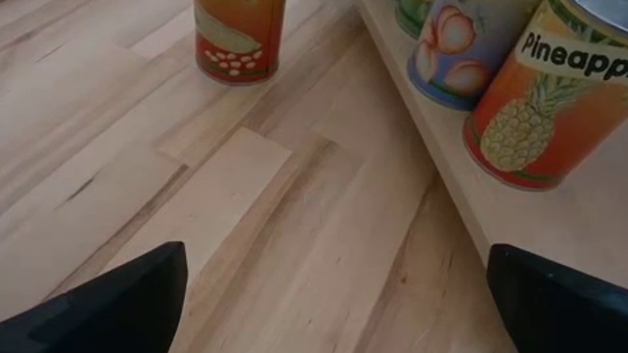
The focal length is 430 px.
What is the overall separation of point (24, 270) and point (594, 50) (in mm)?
294

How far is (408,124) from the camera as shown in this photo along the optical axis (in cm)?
34.0

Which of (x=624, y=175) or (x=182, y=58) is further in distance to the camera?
(x=182, y=58)

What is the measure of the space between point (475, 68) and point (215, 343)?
216mm

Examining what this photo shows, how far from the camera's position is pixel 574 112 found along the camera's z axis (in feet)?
0.683

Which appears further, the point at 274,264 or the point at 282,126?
the point at 282,126

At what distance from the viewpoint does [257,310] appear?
0.227 metres

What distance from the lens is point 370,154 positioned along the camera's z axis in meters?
0.313

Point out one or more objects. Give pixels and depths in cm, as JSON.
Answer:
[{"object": "Pineapple can", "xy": [578, 76], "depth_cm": 19.6}]

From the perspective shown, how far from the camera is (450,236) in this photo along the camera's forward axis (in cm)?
28.0

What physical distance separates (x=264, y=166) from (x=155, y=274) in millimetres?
206

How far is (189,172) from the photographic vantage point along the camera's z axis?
0.900 ft

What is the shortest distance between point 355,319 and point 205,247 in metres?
0.095

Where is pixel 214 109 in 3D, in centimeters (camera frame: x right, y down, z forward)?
(-7.3, -4.9, 31.3)

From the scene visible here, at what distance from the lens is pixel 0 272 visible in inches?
8.44

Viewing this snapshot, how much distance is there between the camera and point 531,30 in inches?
8.26

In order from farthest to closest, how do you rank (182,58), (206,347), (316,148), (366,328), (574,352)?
(182,58)
(316,148)
(366,328)
(206,347)
(574,352)

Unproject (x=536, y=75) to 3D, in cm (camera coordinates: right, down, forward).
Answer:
(10.9, -4.9, 20.9)
